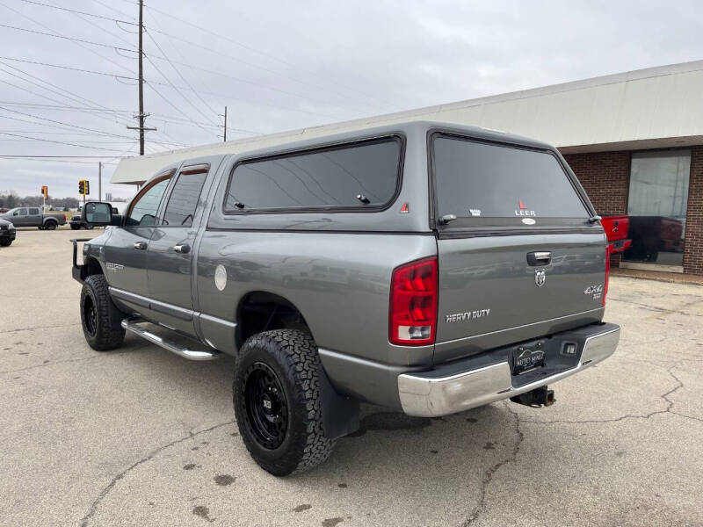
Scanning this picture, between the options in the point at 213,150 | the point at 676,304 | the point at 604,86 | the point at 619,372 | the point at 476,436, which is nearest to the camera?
the point at 476,436

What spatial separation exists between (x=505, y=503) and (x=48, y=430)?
297 centimetres

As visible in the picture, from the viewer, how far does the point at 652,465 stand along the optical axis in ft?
10.3

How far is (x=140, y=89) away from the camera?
1432 inches

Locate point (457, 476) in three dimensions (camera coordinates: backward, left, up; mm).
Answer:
(-3018, -613, -1234)

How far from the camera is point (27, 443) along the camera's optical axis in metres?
3.33

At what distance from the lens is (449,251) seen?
248cm

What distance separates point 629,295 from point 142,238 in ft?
28.9

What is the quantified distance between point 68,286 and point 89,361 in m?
6.14

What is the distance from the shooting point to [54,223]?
1436 inches

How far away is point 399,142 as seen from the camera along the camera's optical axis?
274cm

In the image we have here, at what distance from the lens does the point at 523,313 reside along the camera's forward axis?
2859 millimetres

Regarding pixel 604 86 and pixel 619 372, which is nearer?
pixel 619 372

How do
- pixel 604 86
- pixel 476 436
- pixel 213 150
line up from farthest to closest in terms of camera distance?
pixel 213 150 → pixel 604 86 → pixel 476 436

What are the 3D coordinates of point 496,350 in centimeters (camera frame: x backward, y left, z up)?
(-279, -78, -47)

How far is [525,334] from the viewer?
9.56 feet

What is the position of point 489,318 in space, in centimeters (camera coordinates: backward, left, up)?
(-268, -71, -28)

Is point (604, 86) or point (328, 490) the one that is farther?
point (604, 86)

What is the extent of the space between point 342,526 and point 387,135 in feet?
6.55

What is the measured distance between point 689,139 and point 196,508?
12715 millimetres

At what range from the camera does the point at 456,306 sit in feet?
8.24

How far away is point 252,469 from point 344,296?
1.26 m

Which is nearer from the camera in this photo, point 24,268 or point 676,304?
point 676,304
